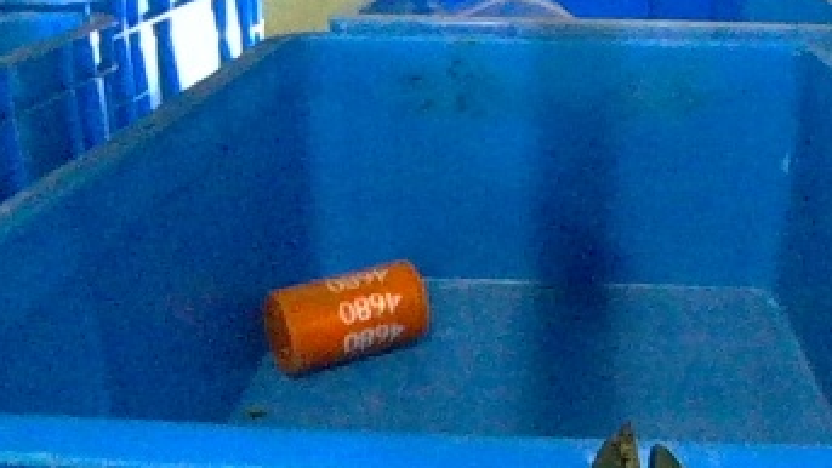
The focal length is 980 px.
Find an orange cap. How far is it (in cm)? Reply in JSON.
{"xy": [372, 311], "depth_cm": 51.9}
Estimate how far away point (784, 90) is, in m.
0.571
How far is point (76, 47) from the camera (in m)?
0.568
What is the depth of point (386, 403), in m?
0.505
